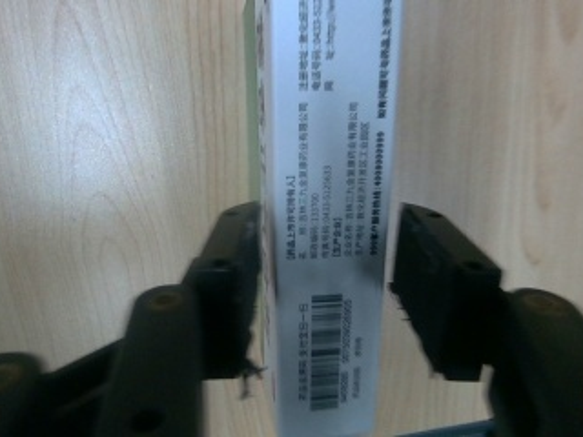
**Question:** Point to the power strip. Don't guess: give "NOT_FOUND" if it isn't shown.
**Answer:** NOT_FOUND

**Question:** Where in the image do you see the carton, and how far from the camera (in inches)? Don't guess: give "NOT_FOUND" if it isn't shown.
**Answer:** (332, 137), 3.1 in

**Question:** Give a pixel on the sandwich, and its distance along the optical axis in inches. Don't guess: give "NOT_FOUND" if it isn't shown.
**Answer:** NOT_FOUND

